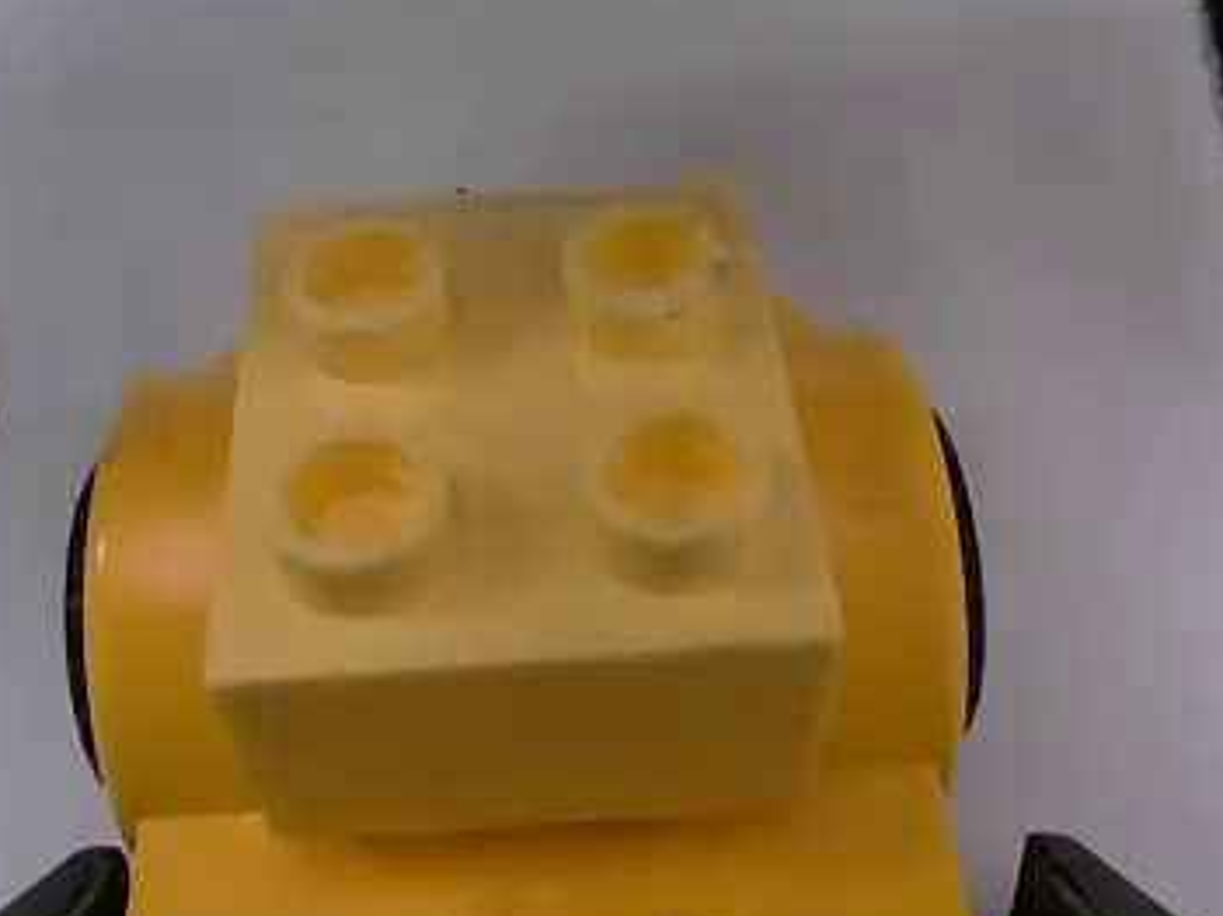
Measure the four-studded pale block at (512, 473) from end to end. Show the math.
Real span ≈ 4.1 cm
Endpoints: (493, 197), (538, 826)
Span in the image = √((538 − 493)² + (826 − 197)²) = 631 px
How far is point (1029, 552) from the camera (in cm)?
11.8
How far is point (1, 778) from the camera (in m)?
0.108
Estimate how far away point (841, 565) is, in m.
0.087
